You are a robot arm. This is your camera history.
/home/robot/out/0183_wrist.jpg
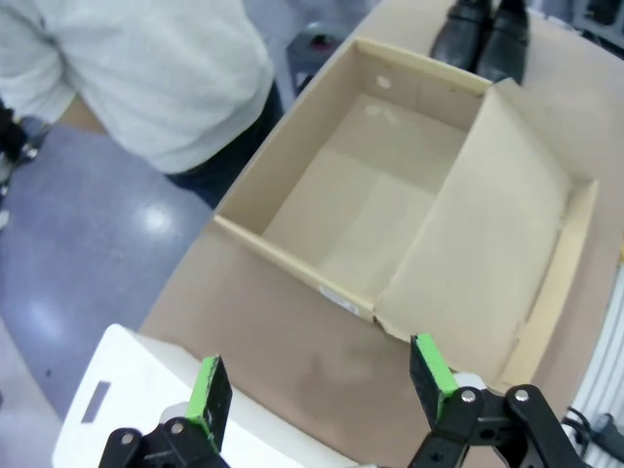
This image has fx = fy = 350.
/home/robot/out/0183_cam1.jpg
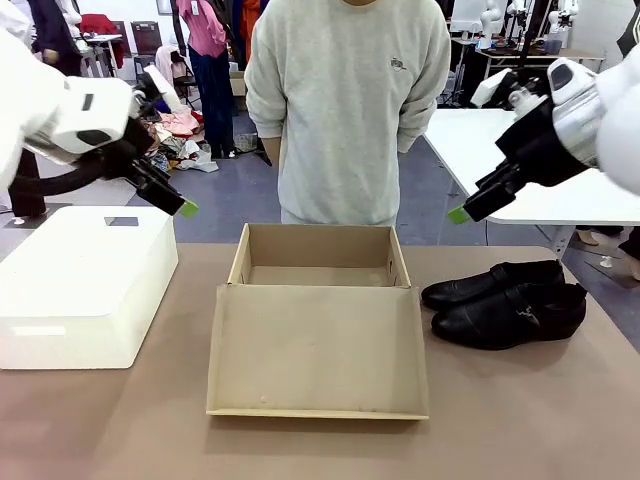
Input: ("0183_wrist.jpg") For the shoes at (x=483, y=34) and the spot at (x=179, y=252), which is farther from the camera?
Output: the spot at (x=179, y=252)
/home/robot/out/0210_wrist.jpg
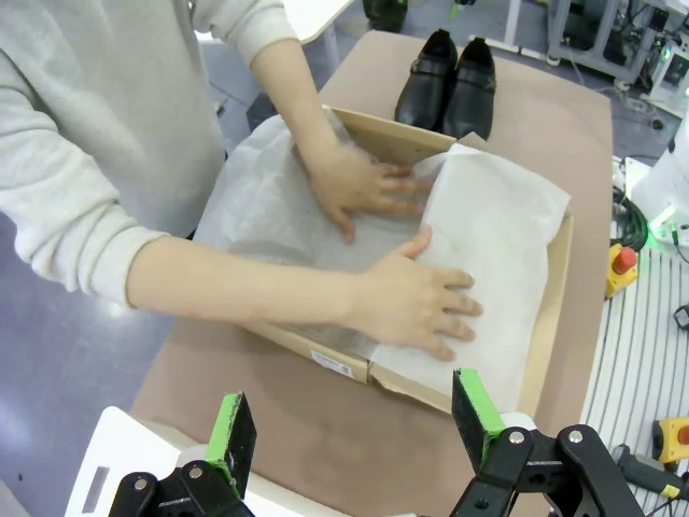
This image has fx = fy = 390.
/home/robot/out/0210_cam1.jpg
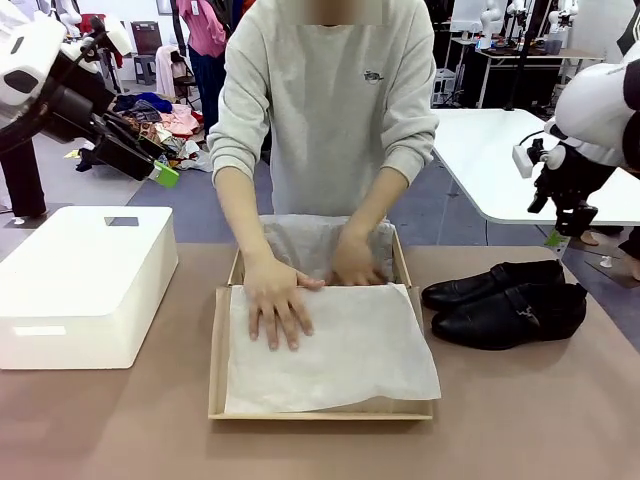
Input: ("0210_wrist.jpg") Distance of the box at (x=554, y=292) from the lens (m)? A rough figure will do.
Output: around 0.45 metres
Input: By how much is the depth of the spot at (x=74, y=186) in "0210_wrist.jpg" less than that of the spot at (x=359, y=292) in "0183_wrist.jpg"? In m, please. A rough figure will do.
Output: 0.14 metres
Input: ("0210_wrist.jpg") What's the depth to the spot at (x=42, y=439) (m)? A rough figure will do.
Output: around 1.33 metres
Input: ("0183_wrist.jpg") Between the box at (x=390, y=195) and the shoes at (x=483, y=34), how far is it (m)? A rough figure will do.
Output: around 0.38 metres
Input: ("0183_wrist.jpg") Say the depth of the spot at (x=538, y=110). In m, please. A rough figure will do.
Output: around 0.37 metres
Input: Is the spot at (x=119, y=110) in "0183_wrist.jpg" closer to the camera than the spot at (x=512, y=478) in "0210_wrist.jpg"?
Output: nope
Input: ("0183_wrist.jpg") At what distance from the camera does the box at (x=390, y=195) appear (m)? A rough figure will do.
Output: around 0.49 metres
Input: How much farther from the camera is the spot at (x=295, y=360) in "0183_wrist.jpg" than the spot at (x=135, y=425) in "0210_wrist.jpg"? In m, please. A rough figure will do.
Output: 0.08 metres
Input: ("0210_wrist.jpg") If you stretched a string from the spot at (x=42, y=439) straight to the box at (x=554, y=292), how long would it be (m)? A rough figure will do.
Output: around 2.10 metres
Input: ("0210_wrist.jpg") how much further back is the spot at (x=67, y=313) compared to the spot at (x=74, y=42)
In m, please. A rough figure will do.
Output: around 1.29 metres
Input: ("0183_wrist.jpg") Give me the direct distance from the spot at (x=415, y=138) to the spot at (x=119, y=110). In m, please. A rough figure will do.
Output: around 0.46 metres
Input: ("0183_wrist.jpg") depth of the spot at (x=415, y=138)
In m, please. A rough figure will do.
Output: around 0.51 metres
